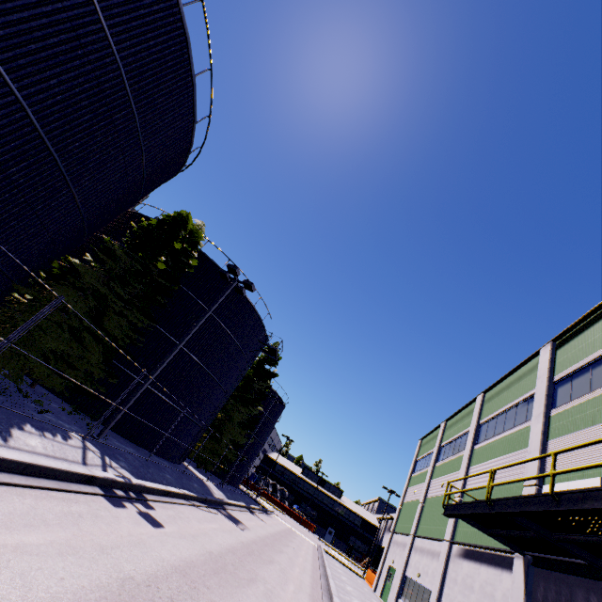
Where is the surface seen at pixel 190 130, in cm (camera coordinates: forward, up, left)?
(1366, 775, 501)

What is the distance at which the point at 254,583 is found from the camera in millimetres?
9008

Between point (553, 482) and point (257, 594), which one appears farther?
point (257, 594)

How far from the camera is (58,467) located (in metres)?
6.68

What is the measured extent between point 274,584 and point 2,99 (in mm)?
16145

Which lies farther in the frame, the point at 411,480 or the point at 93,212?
the point at 411,480

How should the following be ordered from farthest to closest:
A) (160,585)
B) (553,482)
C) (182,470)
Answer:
(182,470) > (553,482) > (160,585)

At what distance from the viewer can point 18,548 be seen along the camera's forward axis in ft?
13.4

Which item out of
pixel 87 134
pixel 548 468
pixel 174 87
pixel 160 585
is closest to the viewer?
pixel 160 585

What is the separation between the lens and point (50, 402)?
1386 cm

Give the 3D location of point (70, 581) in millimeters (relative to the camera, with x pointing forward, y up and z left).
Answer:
(4125, -3848, 3165)

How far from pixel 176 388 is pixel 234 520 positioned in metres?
8.63

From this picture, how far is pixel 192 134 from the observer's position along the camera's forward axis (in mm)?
13961

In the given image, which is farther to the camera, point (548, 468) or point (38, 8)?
point (548, 468)

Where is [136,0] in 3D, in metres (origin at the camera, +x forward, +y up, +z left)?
(8.91, 8.90, 4.86)

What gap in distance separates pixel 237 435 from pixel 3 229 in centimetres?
2926

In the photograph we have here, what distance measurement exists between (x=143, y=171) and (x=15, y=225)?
206 inches

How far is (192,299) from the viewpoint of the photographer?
21.2 metres

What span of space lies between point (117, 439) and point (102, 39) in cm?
1701

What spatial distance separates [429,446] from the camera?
31.3 m

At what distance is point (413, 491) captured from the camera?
2994 centimetres

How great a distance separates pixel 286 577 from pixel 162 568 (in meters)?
8.80

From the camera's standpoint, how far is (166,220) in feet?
49.3
